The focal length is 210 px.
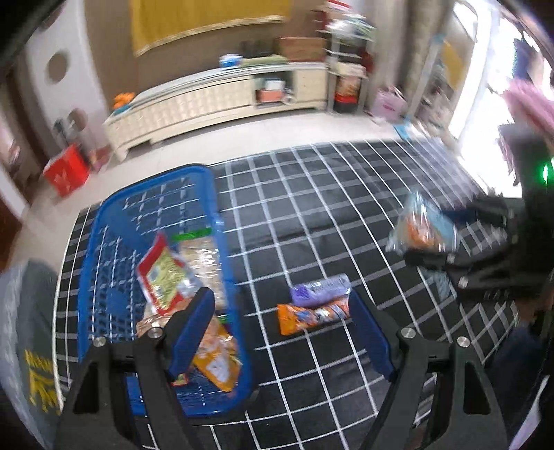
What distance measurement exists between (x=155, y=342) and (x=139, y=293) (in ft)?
0.916

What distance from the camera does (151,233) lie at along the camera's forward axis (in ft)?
1.113

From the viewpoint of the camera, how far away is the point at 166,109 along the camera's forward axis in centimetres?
115.9

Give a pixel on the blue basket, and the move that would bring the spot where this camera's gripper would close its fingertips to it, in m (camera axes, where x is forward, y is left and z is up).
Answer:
(208, 194), offset (0.082, 0.075, 0.074)

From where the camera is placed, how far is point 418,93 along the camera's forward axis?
1286 millimetres

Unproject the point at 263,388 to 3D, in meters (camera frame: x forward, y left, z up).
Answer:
(0.208, 0.020, -0.191)

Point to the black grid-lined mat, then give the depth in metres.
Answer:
(312, 222), 0.350 metres

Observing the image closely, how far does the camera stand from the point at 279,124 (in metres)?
1.399

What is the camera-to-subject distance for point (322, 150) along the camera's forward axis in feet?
1.545

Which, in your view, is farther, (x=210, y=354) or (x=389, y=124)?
(x=389, y=124)

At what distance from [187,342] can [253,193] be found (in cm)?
33.9

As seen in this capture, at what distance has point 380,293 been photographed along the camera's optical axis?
0.274 meters

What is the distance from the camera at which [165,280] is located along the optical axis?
239 millimetres

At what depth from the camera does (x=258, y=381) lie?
0.213 metres

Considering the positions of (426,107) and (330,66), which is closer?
(330,66)

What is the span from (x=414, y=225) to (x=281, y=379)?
0.226 m

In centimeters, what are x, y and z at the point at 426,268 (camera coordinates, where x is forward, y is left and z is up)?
(14.0, -11.8, -2.9)

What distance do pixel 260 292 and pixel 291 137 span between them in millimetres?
1233

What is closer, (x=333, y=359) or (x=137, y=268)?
(x=333, y=359)
